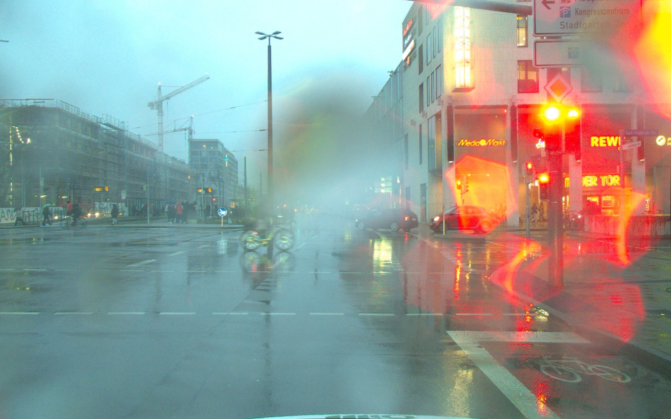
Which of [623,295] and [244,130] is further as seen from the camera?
[244,130]

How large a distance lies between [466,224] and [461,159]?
55.3 ft

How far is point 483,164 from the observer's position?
1915 inches

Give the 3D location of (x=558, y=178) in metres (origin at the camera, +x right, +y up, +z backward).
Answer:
(22.10, 2.71, -57.20)

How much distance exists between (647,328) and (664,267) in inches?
278

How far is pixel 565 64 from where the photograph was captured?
10.6 meters

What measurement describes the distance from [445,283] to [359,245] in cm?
1352

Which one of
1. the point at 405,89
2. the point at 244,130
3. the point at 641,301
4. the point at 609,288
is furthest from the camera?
the point at 405,89

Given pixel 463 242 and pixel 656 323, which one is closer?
pixel 656 323

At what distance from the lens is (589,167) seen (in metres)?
48.7

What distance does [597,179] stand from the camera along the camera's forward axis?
5101 cm

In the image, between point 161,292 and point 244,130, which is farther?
point 244,130

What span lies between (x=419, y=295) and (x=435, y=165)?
45.6 ft

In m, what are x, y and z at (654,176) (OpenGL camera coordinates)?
(27.03, 2.45, -48.66)

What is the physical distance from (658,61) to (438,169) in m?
38.5

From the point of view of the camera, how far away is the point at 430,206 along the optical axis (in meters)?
51.1

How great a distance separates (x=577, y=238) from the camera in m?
23.8

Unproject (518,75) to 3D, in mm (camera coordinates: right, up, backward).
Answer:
(3429, 2409, -10877)

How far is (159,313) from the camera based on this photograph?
790 centimetres

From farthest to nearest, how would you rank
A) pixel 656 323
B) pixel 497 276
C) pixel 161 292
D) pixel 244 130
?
1. pixel 244 130
2. pixel 497 276
3. pixel 161 292
4. pixel 656 323

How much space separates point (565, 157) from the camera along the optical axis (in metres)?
48.6

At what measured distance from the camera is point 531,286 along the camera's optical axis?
10.7m

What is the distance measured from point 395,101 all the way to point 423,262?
15482mm
